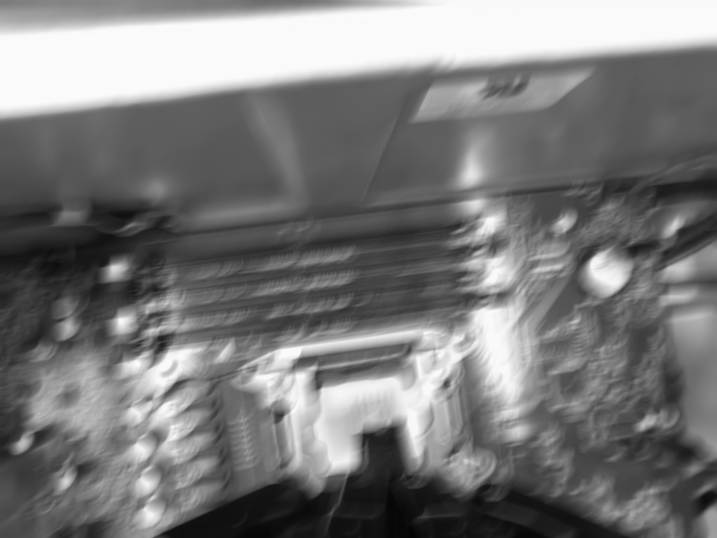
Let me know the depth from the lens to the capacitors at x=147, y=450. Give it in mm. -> 177 millimetres
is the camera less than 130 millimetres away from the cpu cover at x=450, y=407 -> no
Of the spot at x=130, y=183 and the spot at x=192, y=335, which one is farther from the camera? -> the spot at x=192, y=335
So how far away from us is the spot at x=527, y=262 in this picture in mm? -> 197 millimetres
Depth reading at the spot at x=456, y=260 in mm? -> 191 millimetres
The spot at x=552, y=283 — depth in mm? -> 198 millimetres
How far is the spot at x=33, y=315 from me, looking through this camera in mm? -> 182 millimetres
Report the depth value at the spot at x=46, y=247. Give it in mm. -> 180 millimetres
